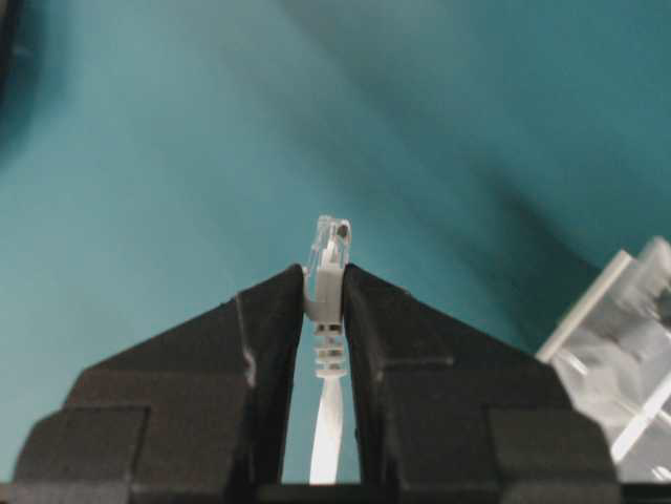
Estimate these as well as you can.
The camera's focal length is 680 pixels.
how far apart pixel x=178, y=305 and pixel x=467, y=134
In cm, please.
It comes to 11.9 cm.
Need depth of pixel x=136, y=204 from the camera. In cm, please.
Estimated at 26.3 cm.
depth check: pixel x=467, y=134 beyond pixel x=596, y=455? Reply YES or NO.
YES
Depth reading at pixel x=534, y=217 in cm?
22.3 cm, roughly.
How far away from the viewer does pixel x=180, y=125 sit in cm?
26.6 cm or so.
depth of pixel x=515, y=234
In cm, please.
I'd estimate 22.4 cm.
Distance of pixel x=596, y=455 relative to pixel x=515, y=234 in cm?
It's about 16.0 cm.
